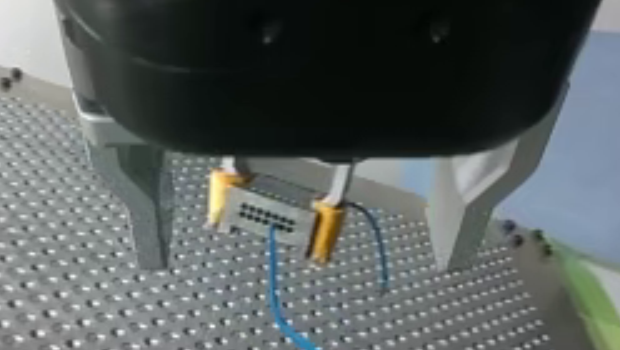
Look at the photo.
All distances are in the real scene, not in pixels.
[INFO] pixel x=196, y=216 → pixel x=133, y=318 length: 15 cm
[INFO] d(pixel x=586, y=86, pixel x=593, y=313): 47 cm
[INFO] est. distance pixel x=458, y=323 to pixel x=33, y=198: 32 cm
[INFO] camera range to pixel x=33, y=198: 53 cm
